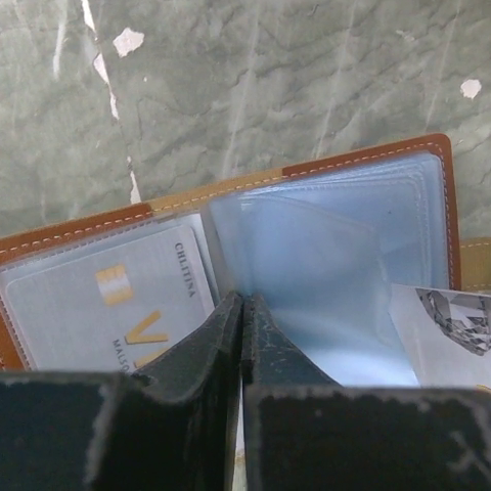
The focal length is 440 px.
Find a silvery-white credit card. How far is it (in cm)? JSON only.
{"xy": [105, 307], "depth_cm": 13.2}
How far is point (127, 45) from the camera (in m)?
0.127
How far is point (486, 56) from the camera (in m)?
0.148
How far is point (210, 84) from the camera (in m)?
0.134
